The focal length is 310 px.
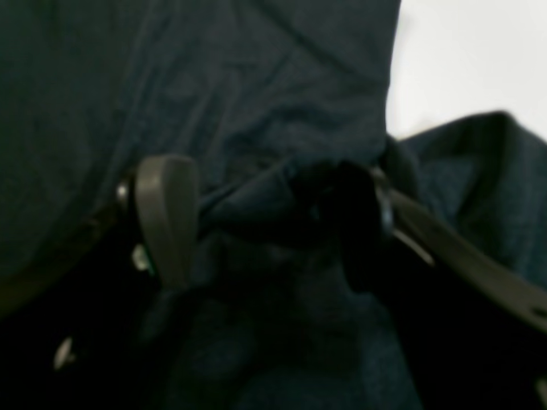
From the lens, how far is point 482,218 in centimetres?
12.8

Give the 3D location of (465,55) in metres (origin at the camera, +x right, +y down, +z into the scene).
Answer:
(0.100, -0.078, 0.164)

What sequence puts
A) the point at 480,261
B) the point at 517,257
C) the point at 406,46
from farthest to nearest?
the point at 406,46 > the point at 517,257 > the point at 480,261

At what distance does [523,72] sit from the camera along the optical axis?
158 mm

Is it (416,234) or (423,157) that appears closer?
(416,234)

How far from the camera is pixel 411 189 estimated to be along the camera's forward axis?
0.132 m

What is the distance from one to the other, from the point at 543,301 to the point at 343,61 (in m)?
0.134

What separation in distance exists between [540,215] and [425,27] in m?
0.113

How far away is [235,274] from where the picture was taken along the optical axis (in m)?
0.139

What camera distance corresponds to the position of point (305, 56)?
6.27 inches

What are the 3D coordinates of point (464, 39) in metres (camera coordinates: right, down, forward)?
(0.100, -0.087, 0.166)

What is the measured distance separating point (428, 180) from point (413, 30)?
0.306 feet

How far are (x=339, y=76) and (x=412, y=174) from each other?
61mm

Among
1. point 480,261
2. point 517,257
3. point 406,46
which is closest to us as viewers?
point 480,261

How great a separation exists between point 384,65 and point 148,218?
144 mm

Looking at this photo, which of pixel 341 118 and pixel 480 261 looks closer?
pixel 480 261

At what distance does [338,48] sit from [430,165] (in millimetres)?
74

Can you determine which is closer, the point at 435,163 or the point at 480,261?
the point at 480,261

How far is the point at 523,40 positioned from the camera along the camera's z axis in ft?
0.529

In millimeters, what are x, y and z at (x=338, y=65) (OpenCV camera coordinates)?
(32, -69, 156)

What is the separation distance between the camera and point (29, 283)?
5.9 centimetres

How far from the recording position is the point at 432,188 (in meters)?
0.134

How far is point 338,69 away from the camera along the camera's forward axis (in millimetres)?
155
